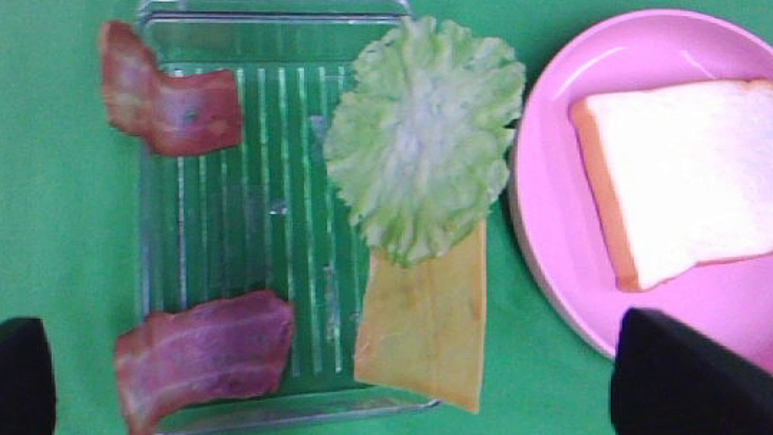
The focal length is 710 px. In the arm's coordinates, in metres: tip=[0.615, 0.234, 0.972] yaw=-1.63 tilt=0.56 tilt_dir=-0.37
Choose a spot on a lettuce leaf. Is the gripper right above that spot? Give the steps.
Lettuce leaf: pixel (416, 142)
Spot straight below the gripper: (231, 320)
Gap right in the picture ≈ 0.081 m
Gap up in the picture ≈ 0.084 m
Picture right, in the arm's axes = (cos(yaw), sin(yaw)) = (cos(-1.63), sin(-1.63)) = (-0.059, -0.998)
Picture up, in the arm's axes = (-sin(yaw), cos(yaw)) = (0.998, -0.059)
Move = gap right × picture right + gap up × picture up = 0.081 × (-0.059, -0.998) + 0.084 × (0.998, -0.059) = (0.079, -0.086) m
New position = tip + move = (0.615, 0.234) + (0.079, -0.086) = (0.694, 0.148) m
Distance to move = √(0.079² + (-0.086)²) = 0.117 m
Lined up (within 0.02 m)? 0.117 ≥ 0.02, so no
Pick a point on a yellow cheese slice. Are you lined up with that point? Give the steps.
Yellow cheese slice: pixel (419, 343)
Spot straight below the gripper: (231, 320)
Gap right in the picture ≈ 0.085 m
Gap up in the picture ≈ -0.009 m
Picture right, in the arm's axes = (cos(yaw), sin(yaw)) = (cos(-1.63), sin(-1.63)) = (-0.059, -0.998)
Picture up, in the arm's axes = (-sin(yaw), cos(yaw)) = (0.998, -0.059)
Move = gap right × picture right + gap up × picture up = 0.085 × (-0.059, -0.998) + (-0.009) × (0.998, -0.059) = (-0.014, -0.084) m
New position = tip + move = (0.615, 0.234) + (-0.014, -0.084) = (0.601, 0.150) m
Distance to move = √((-0.014)² + (-0.084)²) = 0.085 m
Lined up (within 0.02 m)? 0.085 ≥ 0.02, so no
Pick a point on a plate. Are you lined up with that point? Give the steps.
Plate: pixel (739, 302)
Spot straight below the gripper: (231, 320)
Gap right in the picture ≈ 0.285 m
Gap up in the picture ≈ 0.012 m
Picture right, in the arm's axes = (cos(yaw), sin(yaw)) = (cos(-1.63), sin(-1.63)) = (-0.059, -0.998)
Picture up, in the arm's axes = (-sin(yaw), cos(yaw)) = (0.998, -0.059)
Move = gap right × picture right + gap up × picture up = 0.285 × (-0.059, -0.998) + 0.012 × (0.998, -0.059) = (-0.005, -0.285) m
New position = tip + move = (0.615, 0.234) + (-0.005, -0.285) = (0.610, -0.051) m
Distance to move = √((-0.005)² + (-0.285)²) = 0.285 m
Lined up (within 0.02 m)? 0.285 ≥ 0.02, so no
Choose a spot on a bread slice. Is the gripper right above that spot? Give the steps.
Bread slice: pixel (687, 161)
Spot straight below the gripper: (231, 320)
Gap right in the picture ≈ 0.244 m
Gap up in the picture ≈ 0.088 m
Picture right, in the arm's axes = (cos(yaw), sin(yaw)) = (cos(-1.63), sin(-1.63)) = (-0.059, -0.998)
Picture up, in the arm's axes = (-sin(yaw), cos(yaw)) = (0.998, -0.059)
Move = gap right × picture right + gap up × picture up = 0.244 × (-0.059, -0.998) + 0.088 × (0.998, -0.059) = (0.073, -0.249) m
New position = tip + move = (0.615, 0.234) + (0.073, -0.249) = (0.688, -0.015) m
Distance to move = √(0.073² + (-0.249)²) = 0.259 m
Lined up (within 0.02 m)? 0.259 ≥ 0.02, so no
